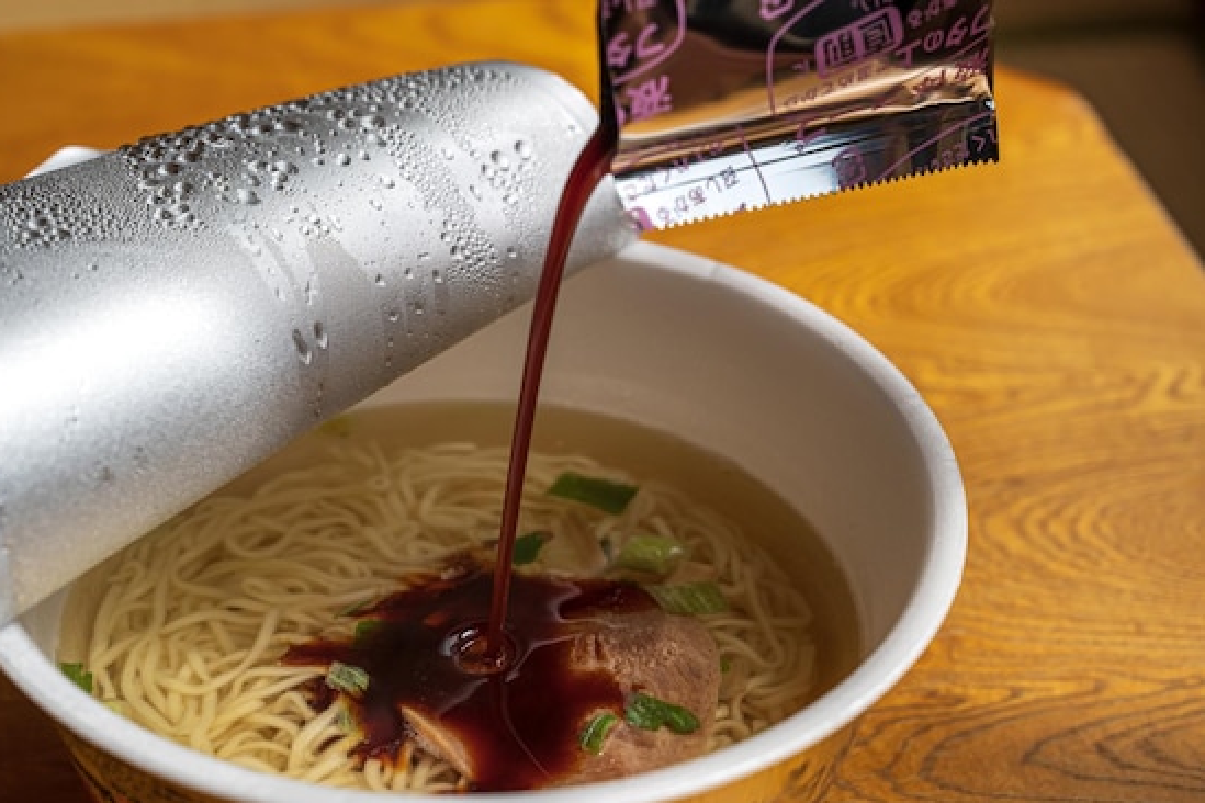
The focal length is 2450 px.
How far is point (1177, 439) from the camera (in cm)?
40.2
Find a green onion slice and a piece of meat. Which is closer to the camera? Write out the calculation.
Green onion slice: at (593, 492), depth: about 37.5 cm
Piece of meat: at (633, 672), depth: about 33.1 cm
Comparison: 33.1 < 37.5
Closer to the camera: piece of meat
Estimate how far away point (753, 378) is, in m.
0.36
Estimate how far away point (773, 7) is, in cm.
29.3
